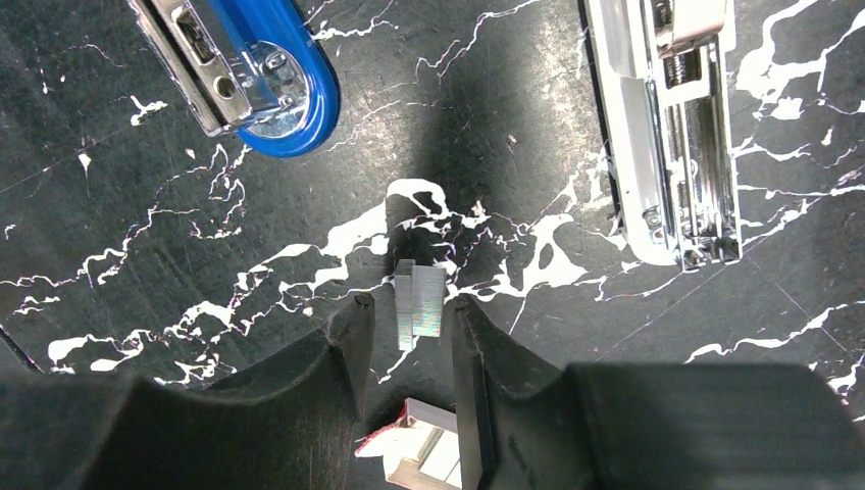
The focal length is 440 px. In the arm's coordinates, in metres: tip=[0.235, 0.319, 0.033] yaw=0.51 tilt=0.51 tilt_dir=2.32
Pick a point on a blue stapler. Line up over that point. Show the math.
Blue stapler: pixel (236, 48)
Spot straight below the gripper: (414, 288)
Error right in the picture ≈ -0.043 m
Error up in the picture ≈ 0.078 m
Picture right, in the arm's axes = (cos(yaw), sin(yaw)) = (cos(0.51), sin(0.51)) = (0.873, 0.488)
Picture up, in the arm's axes = (-sin(yaw), cos(yaw)) = (-0.488, 0.873)
Move = error right × picture right + error up × picture up = -0.043 × (0.873, 0.488) + 0.078 × (-0.488, 0.873) = (-0.076, 0.047) m
Goal = tip + move = (0.235, 0.319) + (-0.076, 0.047) = (0.159, 0.366) m
Length of the move = √((-0.076)² + 0.047²) = 0.089 m
Lined up to begin with (within 0.02 m)? 0.089 ≥ 0.02, so no
